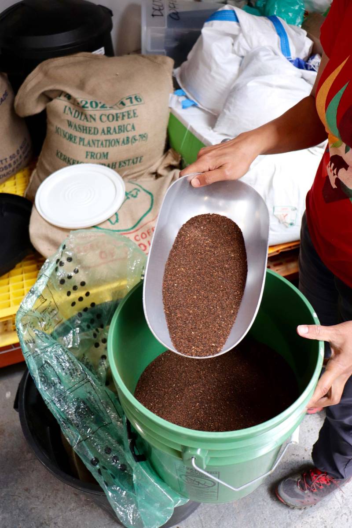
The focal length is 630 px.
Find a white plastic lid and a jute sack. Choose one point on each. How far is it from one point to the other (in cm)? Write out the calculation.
White plastic lid: pixel (79, 196), depth ≈ 204.6 cm
Jute sack: pixel (100, 111), depth ≈ 205.7 cm
Difference in the image plane ≈ 28.1 cm
Depth difference = 205.7 − 204.6 = 1.1 cm
Total distance = √(difference in the image plane² + depth difference²) = √(28.1² + 1.1²) = 28.1 cm
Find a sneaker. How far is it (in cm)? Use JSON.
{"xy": [307, 488], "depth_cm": 180.8}
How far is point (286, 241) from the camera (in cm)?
208.4
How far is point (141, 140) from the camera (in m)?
2.152
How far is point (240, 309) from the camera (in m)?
1.399
